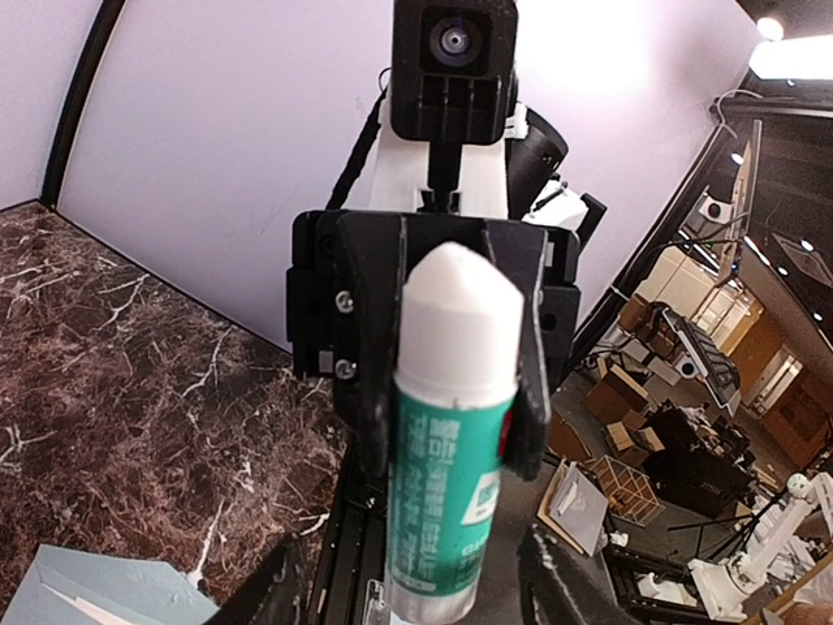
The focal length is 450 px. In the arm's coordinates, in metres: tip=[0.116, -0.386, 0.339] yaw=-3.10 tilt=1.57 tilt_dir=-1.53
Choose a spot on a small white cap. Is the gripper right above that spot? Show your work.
Small white cap: at (461, 305)
Spot straight below the gripper: (416, 551)
Offset right in the image ≈ -0.025 m (measured parallel to the ground, though from here the point appears right of the landing spot)
Offset up in the image ≈ 0.000 m
Image right, in the arm's axes = (cos(yaw), sin(yaw)) = (cos(-3.10), sin(-3.10)) = (-0.999, -0.042)
Image up, in the arm's axes = (-sin(yaw), cos(yaw)) = (0.042, -0.999)
Move = offset right × image right + offset up × image up = -0.025 × (-0.999, -0.042) + 0.000 × (0.042, -0.999) = (0.025, 0.001) m
Goal = tip + move = (0.116, -0.386) + (0.025, 0.001) = (0.141, -0.385) m
Length of the move = √(0.025² + 0.001²) = 0.025 m
Lined up (within 0.02 m)? 0.025 ≥ 0.02, so no
